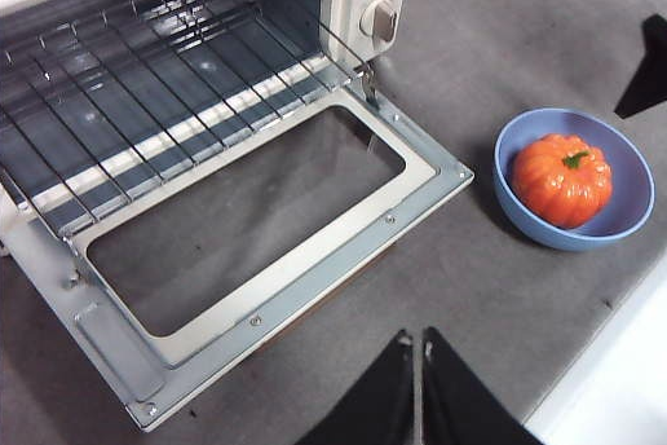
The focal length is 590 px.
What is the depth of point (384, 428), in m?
0.08
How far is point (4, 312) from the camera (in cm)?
39.3
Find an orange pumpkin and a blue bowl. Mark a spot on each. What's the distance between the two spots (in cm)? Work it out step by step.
Orange pumpkin: at (561, 176), depth ≈ 47.4 cm
Blue bowl: at (628, 208), depth ≈ 49.2 cm
Gap in the image plane ≈ 6.6 cm
Depth gap = 49.2 - 47.4 = 1.8 cm
Distance = sqrt(gap in the image plane^2 + depth gap^2) = sqrt(6.6^2 + 1.8^2) = 6.8 cm
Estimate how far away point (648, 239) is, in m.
0.53
